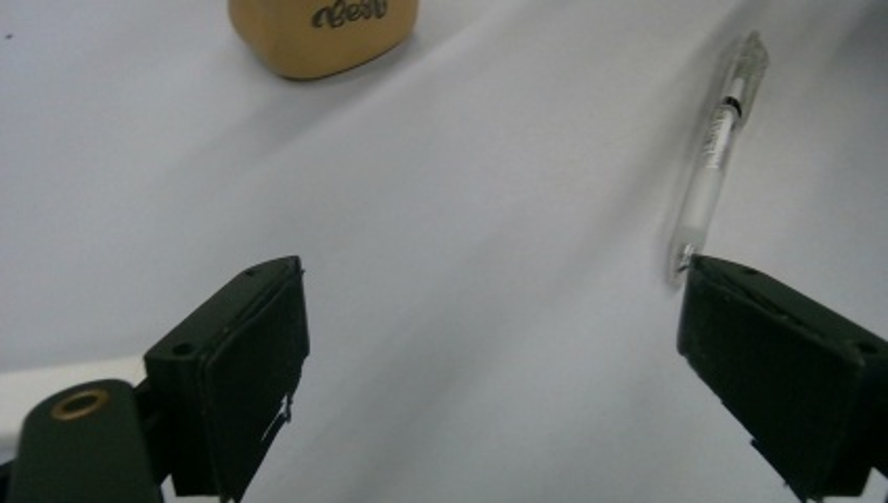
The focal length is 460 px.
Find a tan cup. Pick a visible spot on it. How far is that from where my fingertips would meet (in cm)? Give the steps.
Where the fingertips would meet: at (483, 281), depth ≈ 11.4 cm
Tan cup: at (313, 36), depth ≈ 18.5 cm
Forward = object depth - fingertip depth = 18.5 - 11.4 = 7.1 cm
Right of the fingertips ≈ -6.3 cm
Down from the fingertips ≈ -9.6 cm
Straight-line distance = sqrt(forward^2 + right^2 + down^2) = sqrt(7.1^2 + (-6.3)^2 + (-9.6)^2) = 13.5 cm
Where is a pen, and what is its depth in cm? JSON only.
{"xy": [729, 118], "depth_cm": 19.7}
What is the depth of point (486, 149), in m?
0.197
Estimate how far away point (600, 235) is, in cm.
18.1
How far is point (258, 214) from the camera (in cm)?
18.1
